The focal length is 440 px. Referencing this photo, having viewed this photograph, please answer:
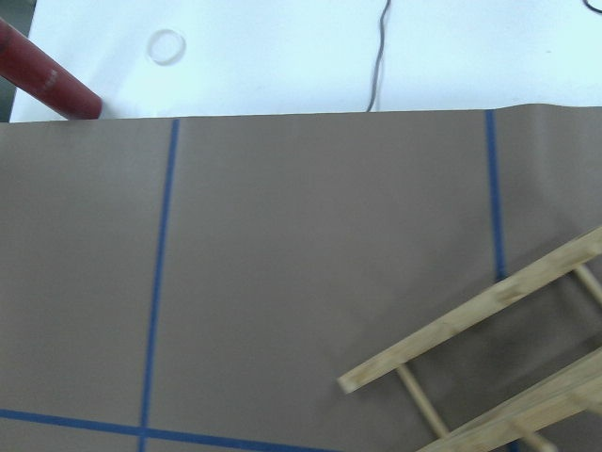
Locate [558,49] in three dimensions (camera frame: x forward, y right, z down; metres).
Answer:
(0.610, 0.360, -0.251)

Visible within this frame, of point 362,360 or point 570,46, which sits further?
point 570,46

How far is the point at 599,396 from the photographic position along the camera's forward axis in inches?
12.51

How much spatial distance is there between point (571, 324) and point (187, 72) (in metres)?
0.634

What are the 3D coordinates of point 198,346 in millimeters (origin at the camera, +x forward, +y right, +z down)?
(511, -121, 137)

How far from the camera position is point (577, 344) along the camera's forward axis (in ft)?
1.419

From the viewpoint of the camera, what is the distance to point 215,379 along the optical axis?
0.498 metres

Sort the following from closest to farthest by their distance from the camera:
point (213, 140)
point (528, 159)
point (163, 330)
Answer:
point (528, 159)
point (163, 330)
point (213, 140)

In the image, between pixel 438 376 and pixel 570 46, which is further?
pixel 570 46

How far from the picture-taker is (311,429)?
0.465m

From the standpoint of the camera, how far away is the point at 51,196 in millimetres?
602

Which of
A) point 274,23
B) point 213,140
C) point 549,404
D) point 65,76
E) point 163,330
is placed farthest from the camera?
point 274,23

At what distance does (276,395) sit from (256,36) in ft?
1.784

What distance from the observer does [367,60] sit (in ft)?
2.181

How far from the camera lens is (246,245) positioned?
52.9 cm

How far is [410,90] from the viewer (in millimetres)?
641

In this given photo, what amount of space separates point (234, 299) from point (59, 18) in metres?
0.653

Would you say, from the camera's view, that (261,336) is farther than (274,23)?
No

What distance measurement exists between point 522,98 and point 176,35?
549 mm

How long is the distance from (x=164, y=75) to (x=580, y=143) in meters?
0.601

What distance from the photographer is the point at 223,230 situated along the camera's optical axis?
54.0 centimetres

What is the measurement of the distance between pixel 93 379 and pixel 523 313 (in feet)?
1.621

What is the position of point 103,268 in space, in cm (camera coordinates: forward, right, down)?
(56.0, -25.3, 5.1)
